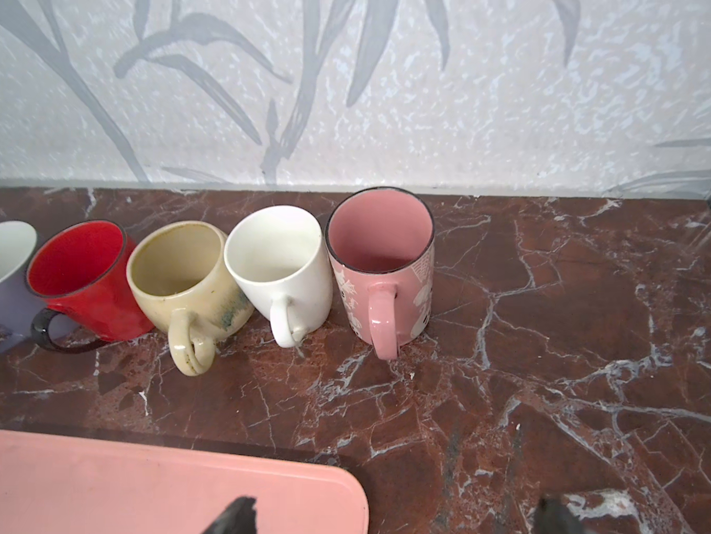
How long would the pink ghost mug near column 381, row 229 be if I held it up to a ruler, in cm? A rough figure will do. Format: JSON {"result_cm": 13}
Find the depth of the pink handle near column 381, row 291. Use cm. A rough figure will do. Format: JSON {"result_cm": 26}
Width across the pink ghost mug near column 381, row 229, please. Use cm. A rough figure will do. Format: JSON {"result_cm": 8}
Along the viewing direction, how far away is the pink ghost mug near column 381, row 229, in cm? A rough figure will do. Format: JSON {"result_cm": 32}
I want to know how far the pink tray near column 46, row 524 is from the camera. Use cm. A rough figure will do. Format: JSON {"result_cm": 29}
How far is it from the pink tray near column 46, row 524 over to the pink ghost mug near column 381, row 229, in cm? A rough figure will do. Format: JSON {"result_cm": 36}
